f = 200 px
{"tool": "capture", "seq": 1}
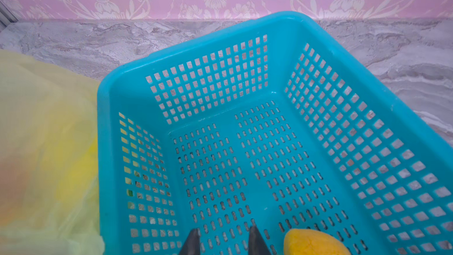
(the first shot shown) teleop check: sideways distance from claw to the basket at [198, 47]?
Lining my fingers up with the basket at [198, 47] takes a sideways move of 26 mm left.
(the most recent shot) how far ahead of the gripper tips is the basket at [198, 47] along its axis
The basket at [198, 47] lies ahead of the gripper tips, along the gripper axis, by 193 mm.
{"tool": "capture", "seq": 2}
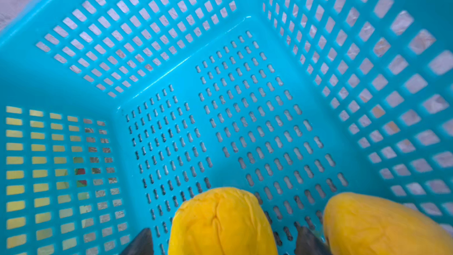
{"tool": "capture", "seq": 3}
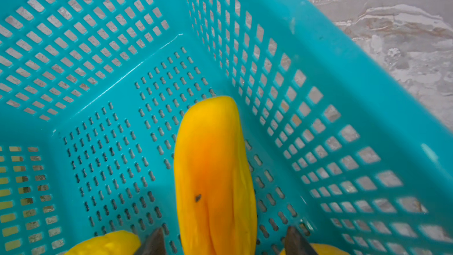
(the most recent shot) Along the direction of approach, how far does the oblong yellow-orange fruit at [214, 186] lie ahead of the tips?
Measured along the approach axis, the fingertips are short of the oblong yellow-orange fruit at [214, 186] by 37 mm.
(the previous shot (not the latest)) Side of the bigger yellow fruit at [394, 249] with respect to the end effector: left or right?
For alignment with the bigger yellow fruit at [394, 249], the direction of travel is right.
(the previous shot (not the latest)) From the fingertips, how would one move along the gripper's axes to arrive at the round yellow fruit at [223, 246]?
Expressed in the hand's own frame, the displacement to the round yellow fruit at [223, 246] is 1 mm right, 16 mm down and 6 mm forward.
